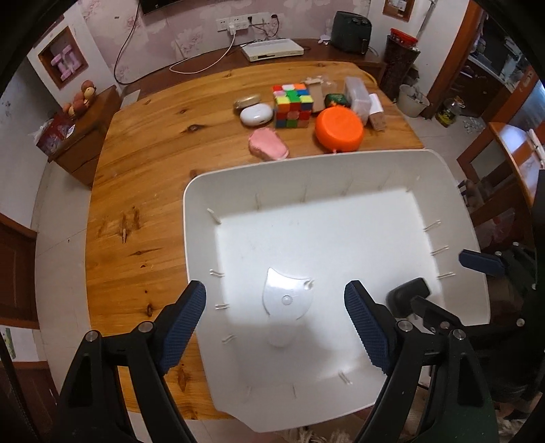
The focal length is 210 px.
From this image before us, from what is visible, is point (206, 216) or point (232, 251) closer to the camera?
point (206, 216)

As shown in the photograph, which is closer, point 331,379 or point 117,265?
point 331,379

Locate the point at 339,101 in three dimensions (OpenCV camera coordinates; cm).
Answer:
(10.8, -20.7, 28.6)

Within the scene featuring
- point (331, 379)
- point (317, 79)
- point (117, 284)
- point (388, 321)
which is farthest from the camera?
point (317, 79)

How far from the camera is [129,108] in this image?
35.8cm

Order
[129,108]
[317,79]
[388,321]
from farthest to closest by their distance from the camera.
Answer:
[129,108], [317,79], [388,321]

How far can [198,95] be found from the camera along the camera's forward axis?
1.149 feet

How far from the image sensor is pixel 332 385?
17.0 cm

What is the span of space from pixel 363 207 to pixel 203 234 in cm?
20.3

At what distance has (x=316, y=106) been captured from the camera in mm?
300

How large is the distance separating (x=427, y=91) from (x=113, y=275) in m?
1.984

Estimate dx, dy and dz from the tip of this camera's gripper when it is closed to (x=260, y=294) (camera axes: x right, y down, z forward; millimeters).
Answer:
(-15, 40, 97)

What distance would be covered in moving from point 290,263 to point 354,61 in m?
1.302

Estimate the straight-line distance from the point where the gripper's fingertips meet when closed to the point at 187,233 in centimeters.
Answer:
8.6

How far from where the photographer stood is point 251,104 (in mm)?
299

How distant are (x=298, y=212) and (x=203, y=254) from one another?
0.127 m

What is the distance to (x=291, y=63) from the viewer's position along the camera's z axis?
39.0 cm

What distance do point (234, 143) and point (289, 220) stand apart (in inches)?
5.98

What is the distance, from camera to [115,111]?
0.787m

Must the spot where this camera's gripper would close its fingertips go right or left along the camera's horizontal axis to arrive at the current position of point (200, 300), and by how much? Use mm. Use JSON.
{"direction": "left", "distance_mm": 39}

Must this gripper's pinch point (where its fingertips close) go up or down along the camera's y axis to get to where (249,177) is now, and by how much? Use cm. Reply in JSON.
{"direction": "up", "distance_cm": 8.5}

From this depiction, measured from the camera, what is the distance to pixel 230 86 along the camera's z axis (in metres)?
0.357

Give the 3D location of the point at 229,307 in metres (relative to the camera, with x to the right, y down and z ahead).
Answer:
(-0.050, 0.089, 0.222)

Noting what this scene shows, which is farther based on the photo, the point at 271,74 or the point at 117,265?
the point at 271,74

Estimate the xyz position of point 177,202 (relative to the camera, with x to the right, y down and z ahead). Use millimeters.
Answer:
(-134, -36, 269)

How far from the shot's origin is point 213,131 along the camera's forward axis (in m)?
0.311

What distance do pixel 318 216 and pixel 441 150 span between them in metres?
1.560
